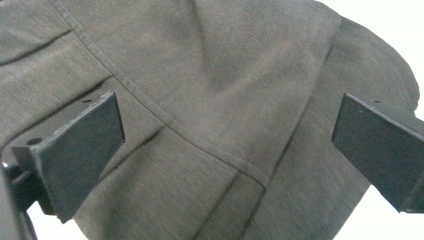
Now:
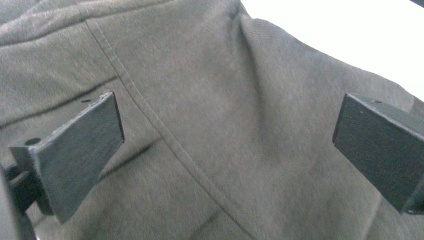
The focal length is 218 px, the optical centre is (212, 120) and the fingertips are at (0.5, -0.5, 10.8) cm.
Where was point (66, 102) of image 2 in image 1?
[26, 54]
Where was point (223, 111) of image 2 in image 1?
[171, 52]
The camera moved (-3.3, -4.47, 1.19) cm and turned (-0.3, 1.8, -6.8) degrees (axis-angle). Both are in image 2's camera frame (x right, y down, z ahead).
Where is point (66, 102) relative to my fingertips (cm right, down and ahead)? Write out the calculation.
In image 1: (26, 54)
Lens distortion: small
Corrected for the turn = (26, 54) rotated by (0.3, -1.8, 6.8) degrees = (23, 28)
Parallax in y = 28 - 102 = -74 px
Pixels from centre = 28 - 120 = -92 px
Depth = (focal length × move down - pixels from centre × move ahead) / parallax = (218 × (-4.47) - (-92) × 1.19) / (-74) = (-974.46 - (-109.48)) / (-74) = -864.98 / (-74) = 11.7 cm
Right of the camera = (x - centre x) × depth / focal length = (66 - 212) × 11.7 / 218 = -7.8 cm
Down from the camera = (y - centre y) × depth / focal length = (102 - 120) × 11.7 / 218 = -1.0 cm
Offset = (right, down, depth) - fingertips = (-7.8, -1.0, 11.7) - (0.5, -0.5, 10.8) = (-8.3, -0.5, 0.9) cm
Would closing now pinch that exact spot? no
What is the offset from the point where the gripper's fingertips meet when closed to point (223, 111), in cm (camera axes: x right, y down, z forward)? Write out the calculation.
In image 1: (171, 52)
Lens distortion: small
Corrected for the turn = (171, 52) rotated by (0.3, -1.8, 6.8) degrees = (172, 46)
Parallax in y = 46 - 111 = -65 px
Pixels from centre = 46 - 120 = -74 px
Depth = (focal length × move down - pixels from centre × move ahead) / parallax = (218 × (-4.47) - (-74) × 1.19) / (-65) = (-974.46 - (-88.06)) / (-65) = -886.4 / (-65) = 13.6 cm
Right of the camera = (x - centre x) × depth / focal length = (223 - 212) × 13.6 / 218 = 0.7 cm
Down from the camera = (y - centre y) × depth / focal length = (111 - 120) × 13.6 / 218 = -0.6 cm
Offset = (right, down, depth) - fingertips = (0.7, -0.6, 13.6) - (0.5, -0.5, 10.8) = (0.2, -0.1, 2.8) cm
Would closing now pinch that exact spot? no
